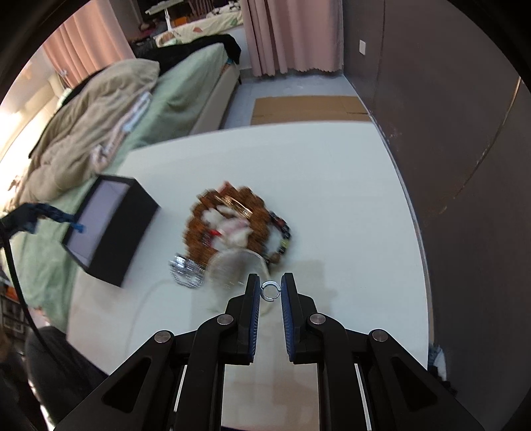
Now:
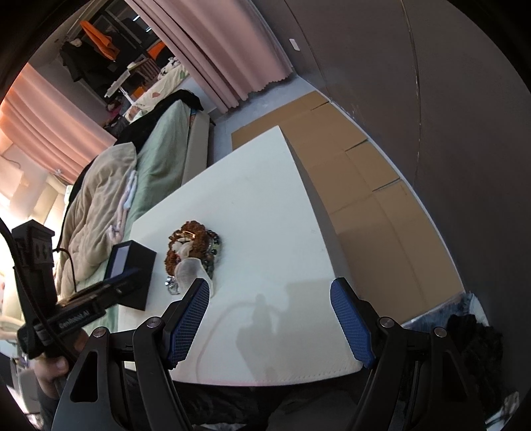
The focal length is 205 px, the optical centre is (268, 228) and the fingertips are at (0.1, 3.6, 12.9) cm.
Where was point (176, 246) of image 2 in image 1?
[212, 217]
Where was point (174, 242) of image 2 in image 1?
[207, 208]
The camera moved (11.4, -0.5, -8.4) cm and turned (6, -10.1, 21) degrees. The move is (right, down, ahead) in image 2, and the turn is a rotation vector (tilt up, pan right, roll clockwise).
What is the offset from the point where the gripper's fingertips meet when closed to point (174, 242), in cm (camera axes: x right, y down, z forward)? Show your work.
In image 1: (207, 208)
Lens distortion: too large to triangulate
Estimated depth ~ 29.5 cm
Right of the camera ~ -14.7 cm
Down from the camera ~ 2.2 cm
From the fingertips = (right, down, depth) - fingertips = (-14.7, 2.2, 29.5) - (0.1, 3.6, 12.9) = (-14.8, -1.4, 16.6) cm
Would closing now pinch that exact spot? no
